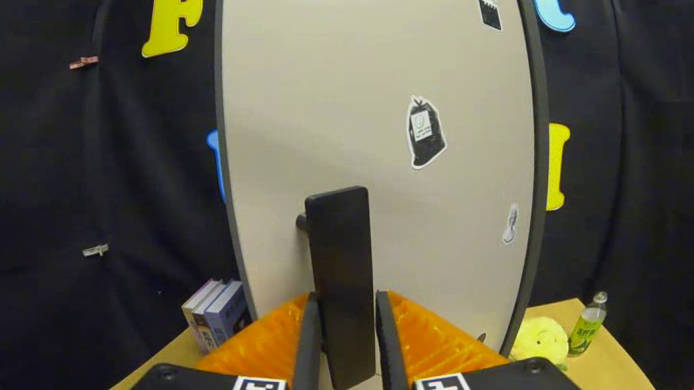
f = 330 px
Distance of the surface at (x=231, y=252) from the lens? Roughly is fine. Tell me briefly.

The surface at (x=231, y=252) is at a depth of 90 cm.

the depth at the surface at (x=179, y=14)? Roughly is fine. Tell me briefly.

The range from the camera to the surface at (x=179, y=14) is 70 cm.

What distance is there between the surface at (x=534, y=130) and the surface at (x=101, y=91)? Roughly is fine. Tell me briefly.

From the surface at (x=534, y=130) to the surface at (x=101, y=91) it is 109 cm.

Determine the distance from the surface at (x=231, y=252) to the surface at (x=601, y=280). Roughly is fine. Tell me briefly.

The distance from the surface at (x=231, y=252) to the surface at (x=601, y=280) is 125 cm.

